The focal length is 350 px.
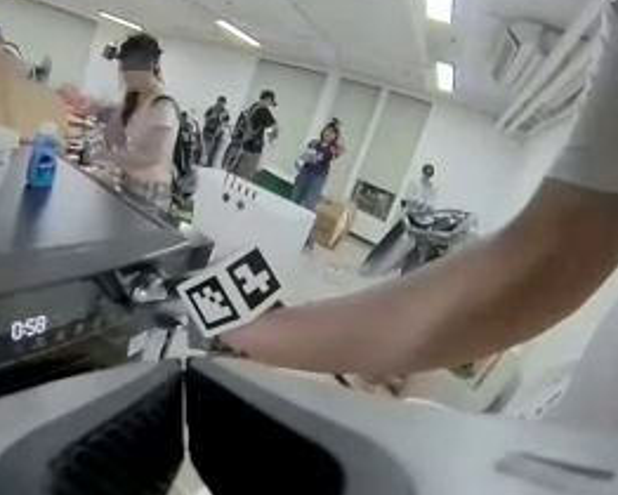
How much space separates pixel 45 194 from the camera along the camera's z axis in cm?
45.7

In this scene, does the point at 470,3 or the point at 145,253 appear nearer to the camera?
the point at 145,253

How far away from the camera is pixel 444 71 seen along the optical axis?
410.3 centimetres

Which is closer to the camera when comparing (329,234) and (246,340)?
(246,340)

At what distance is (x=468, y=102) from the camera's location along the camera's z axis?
4.70 meters

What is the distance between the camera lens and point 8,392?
29.4 cm

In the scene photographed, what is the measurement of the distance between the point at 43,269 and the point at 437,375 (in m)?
2.37

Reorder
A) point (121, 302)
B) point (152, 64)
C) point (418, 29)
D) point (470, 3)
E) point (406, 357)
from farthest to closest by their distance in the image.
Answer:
point (418, 29)
point (470, 3)
point (152, 64)
point (121, 302)
point (406, 357)

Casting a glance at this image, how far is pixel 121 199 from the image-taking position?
58.3 cm

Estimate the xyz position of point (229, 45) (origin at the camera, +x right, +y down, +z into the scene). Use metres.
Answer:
(-0.977, -2.891, 4.522)

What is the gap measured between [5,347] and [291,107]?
4912 mm

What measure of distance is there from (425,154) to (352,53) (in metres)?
1.72

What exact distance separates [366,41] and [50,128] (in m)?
4.69

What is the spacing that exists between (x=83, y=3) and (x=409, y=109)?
497.1cm

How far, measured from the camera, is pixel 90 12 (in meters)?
3.78

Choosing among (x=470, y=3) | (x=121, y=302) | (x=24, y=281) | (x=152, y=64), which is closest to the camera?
(x=24, y=281)

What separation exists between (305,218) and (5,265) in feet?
10.86

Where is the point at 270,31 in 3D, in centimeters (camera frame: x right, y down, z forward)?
(-37.1, -298.1, 443.9)

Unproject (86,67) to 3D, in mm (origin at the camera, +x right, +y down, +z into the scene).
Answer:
(-3137, -2674, 4039)

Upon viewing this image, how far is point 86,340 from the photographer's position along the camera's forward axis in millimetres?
384

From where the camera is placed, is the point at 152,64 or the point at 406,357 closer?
the point at 406,357

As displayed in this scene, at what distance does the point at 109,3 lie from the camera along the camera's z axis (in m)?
3.77

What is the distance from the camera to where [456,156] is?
477.1cm
